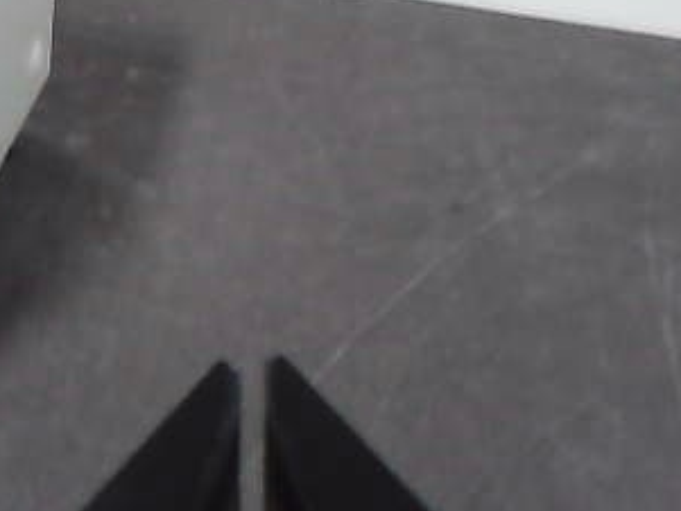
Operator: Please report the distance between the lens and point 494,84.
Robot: 63.6cm
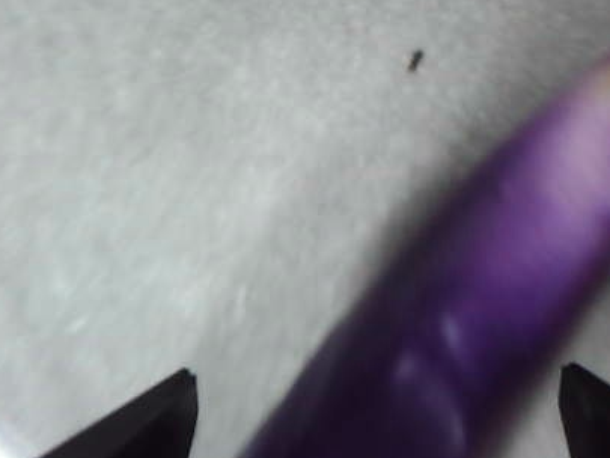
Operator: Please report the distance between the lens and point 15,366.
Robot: 20.2cm
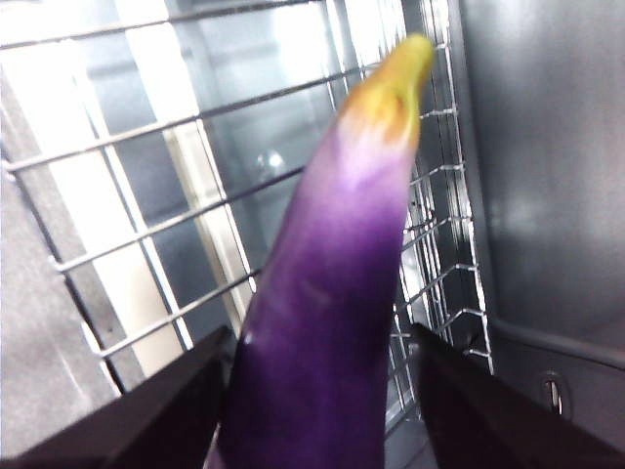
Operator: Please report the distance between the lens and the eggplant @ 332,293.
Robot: 10.5cm
